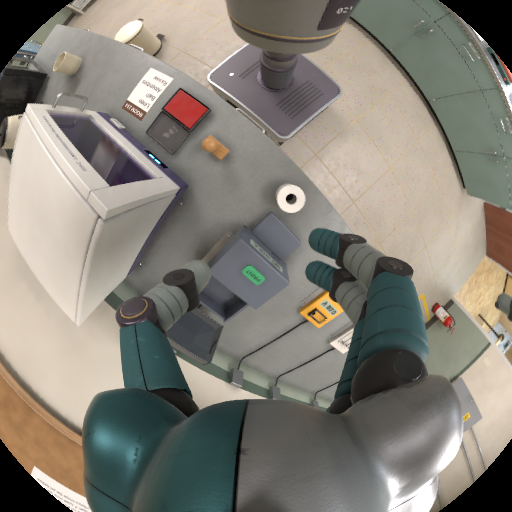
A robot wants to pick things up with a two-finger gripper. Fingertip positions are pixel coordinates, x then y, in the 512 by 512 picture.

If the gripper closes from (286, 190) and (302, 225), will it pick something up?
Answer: No

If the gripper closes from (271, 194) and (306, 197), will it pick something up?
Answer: Yes

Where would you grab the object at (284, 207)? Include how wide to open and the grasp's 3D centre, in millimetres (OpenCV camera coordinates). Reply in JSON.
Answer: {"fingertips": [[277, 209], [301, 184]], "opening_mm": 81, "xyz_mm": [74, -132, 407]}

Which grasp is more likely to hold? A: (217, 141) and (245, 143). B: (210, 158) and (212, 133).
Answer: B

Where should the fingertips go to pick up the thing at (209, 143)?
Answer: [[206, 156], [218, 135]]

